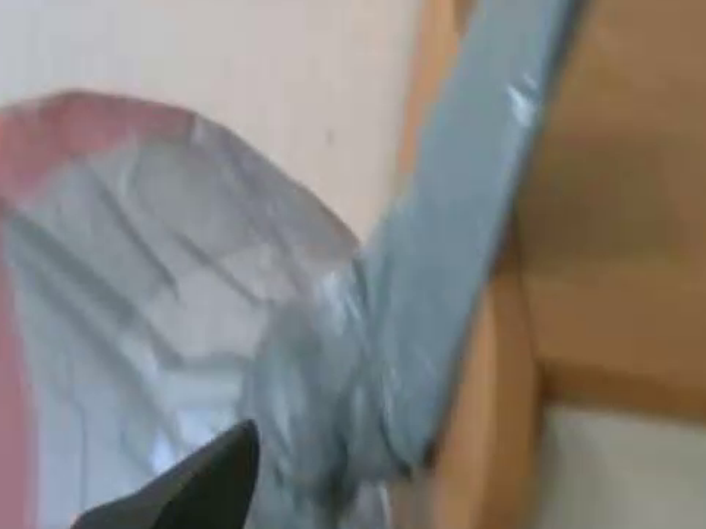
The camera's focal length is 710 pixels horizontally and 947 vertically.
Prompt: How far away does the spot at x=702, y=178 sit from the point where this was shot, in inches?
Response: Roughly 10.6 in.

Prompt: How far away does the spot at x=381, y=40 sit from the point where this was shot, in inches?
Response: Roughly 20.0 in.

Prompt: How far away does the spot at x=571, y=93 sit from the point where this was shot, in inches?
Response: Roughly 11.7 in.

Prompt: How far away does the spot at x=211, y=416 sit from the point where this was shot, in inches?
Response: Roughly 9.9 in.

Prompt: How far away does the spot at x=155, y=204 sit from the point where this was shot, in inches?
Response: Roughly 11.3 in.

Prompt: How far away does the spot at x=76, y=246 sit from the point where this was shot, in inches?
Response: Roughly 10.3 in.

